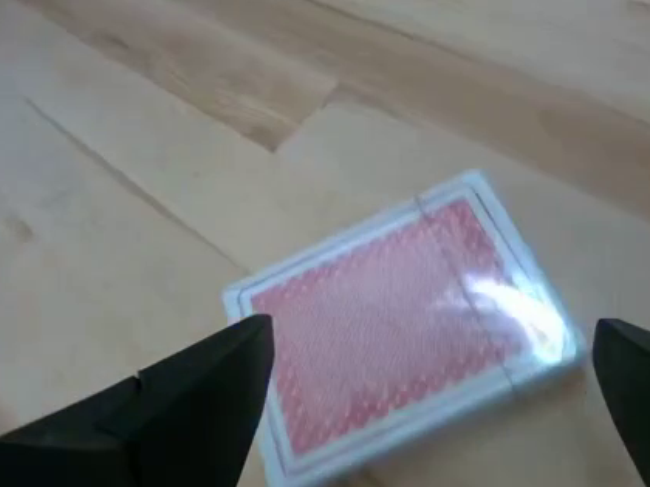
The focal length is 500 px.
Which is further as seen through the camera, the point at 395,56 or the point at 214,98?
the point at 214,98

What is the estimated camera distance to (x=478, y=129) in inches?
7.24

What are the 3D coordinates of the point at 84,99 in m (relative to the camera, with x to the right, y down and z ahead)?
(-0.120, -0.073, 0.273)

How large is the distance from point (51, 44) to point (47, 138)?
0.247ft

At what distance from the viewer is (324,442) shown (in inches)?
5.27

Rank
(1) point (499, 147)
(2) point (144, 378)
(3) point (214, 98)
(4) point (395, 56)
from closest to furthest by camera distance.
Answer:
(2) point (144, 378)
(1) point (499, 147)
(4) point (395, 56)
(3) point (214, 98)

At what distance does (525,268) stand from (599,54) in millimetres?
103

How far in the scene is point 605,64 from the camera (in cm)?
17.8

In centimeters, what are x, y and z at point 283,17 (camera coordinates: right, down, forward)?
(-1.9, -11.0, 25.1)

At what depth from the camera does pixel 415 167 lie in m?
0.185

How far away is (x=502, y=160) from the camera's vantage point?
0.175 m

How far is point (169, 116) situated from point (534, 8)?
16.9 centimetres

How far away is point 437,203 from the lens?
6.13 inches

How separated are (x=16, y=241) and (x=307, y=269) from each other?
151 millimetres

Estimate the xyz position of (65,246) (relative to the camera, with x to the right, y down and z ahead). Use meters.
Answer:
(-0.108, 0.001, 0.228)

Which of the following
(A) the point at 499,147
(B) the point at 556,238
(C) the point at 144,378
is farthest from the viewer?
(A) the point at 499,147

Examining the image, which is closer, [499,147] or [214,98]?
[499,147]

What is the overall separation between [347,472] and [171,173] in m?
0.149

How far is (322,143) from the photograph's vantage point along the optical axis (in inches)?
8.13

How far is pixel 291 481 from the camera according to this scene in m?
0.132

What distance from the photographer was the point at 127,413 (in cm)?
6.7

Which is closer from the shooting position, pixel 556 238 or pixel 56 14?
pixel 556 238

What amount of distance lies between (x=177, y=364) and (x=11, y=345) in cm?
16.3
